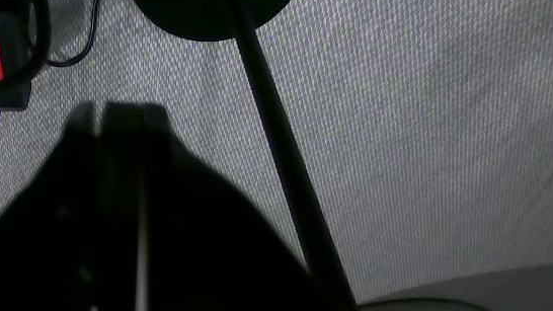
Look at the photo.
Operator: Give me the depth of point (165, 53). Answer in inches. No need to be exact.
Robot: I'd say 28 inches.
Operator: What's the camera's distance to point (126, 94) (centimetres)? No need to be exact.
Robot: It's 73 centimetres away.
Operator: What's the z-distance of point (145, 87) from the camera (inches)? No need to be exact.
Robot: Close to 29 inches.
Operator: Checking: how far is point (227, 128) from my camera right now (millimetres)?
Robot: It's 809 millimetres away.
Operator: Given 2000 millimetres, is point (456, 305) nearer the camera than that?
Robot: Yes.
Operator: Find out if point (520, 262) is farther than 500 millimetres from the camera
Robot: Yes.
